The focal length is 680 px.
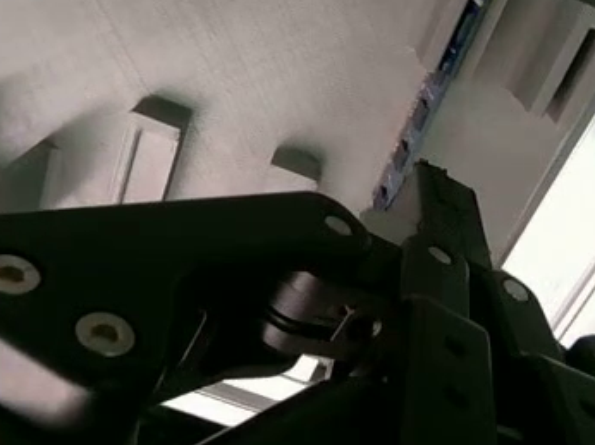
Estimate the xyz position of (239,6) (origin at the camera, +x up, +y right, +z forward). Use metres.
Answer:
(0.067, -0.017, 0.220)

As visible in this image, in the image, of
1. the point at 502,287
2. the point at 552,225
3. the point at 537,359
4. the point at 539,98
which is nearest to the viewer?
the point at 537,359

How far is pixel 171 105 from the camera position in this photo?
0.773ft

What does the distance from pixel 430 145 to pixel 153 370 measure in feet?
0.576

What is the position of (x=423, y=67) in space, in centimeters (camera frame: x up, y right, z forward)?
(4.6, 3.8, 20.1)

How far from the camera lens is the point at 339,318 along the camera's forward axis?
0.117 meters

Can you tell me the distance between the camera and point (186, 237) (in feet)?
0.322

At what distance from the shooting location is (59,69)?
0.235m

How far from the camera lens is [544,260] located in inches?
10.00

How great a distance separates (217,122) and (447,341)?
0.159 metres

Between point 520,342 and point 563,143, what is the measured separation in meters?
0.147

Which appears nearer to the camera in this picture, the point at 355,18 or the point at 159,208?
the point at 159,208

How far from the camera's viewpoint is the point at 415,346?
0.089m

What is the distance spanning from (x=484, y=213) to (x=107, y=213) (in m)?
0.173

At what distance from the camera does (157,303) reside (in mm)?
85

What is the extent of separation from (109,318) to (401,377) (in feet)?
0.117

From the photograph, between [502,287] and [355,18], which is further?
[355,18]

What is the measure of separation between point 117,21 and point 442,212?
5.19 inches

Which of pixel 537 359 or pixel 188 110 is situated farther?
pixel 188 110

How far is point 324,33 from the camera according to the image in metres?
0.221

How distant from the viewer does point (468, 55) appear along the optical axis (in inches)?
7.68

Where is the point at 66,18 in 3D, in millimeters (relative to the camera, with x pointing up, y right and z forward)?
(64, -72, 227)

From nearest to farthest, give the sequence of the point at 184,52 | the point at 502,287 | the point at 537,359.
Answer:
the point at 537,359, the point at 502,287, the point at 184,52
